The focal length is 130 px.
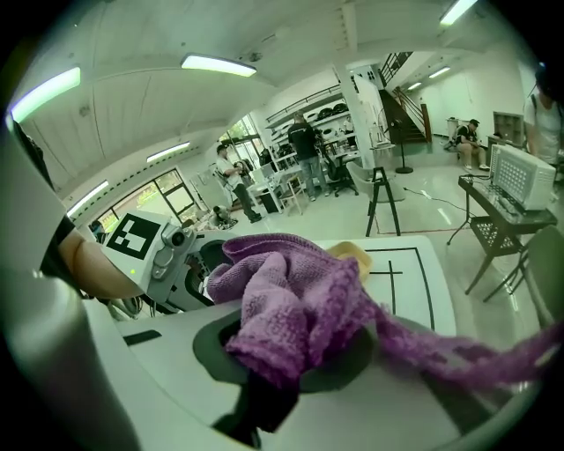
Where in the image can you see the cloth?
(291, 304)

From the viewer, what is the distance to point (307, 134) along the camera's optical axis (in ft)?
7.341

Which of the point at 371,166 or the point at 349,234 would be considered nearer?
the point at 349,234

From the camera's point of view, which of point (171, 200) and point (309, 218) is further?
point (171, 200)

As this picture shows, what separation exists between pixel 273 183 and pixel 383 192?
7.397 ft

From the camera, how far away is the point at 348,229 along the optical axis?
5.701ft

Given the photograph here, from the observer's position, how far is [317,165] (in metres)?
2.533

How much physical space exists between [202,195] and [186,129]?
234.1cm

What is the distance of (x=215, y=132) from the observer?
12.266 ft

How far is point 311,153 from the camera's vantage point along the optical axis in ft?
7.877

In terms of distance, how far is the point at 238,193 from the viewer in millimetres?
2892

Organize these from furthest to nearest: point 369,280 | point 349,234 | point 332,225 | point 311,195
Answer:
point 311,195 > point 332,225 > point 349,234 > point 369,280

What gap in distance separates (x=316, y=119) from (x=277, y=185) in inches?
67.47

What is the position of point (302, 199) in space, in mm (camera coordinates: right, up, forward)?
(479, 689, 3223)

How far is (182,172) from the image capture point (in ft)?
13.743

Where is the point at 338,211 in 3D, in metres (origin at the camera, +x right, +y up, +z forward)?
(0.943, 0.266, 2.162)

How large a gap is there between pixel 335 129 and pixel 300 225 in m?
2.421

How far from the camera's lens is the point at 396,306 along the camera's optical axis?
204mm
